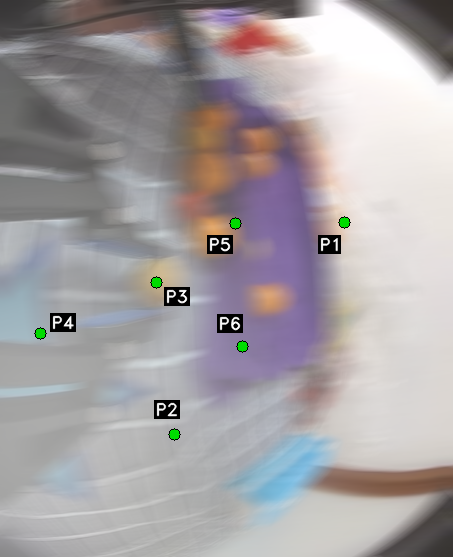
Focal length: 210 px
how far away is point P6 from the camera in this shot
15.9 centimetres
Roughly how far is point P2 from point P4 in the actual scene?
11.0 centimetres
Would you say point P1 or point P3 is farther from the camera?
point P1
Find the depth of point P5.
17.5 centimetres
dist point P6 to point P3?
8.9 centimetres
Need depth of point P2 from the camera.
12.2 centimetres
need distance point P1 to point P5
31.4 centimetres
